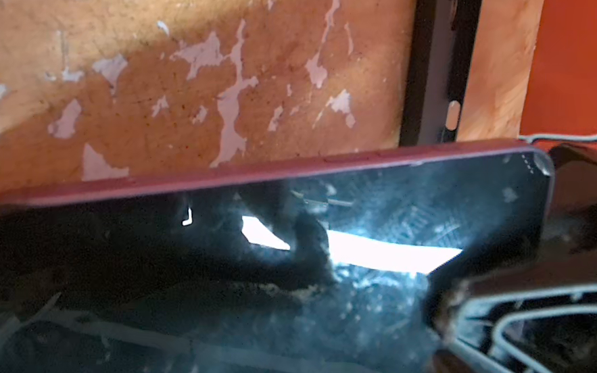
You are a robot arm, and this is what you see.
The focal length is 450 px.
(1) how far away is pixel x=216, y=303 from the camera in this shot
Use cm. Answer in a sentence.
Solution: I'd say 10.7 centimeters.
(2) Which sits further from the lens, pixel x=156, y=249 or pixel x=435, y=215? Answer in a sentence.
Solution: Pixel x=435, y=215, it's more distant.
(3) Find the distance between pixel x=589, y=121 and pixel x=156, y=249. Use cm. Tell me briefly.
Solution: Approximately 69.5 centimeters.
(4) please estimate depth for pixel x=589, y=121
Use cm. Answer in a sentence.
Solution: It's roughly 66.9 centimeters from the lens.
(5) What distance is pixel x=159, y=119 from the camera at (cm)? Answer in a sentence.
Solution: I'd say 11.7 centimeters.
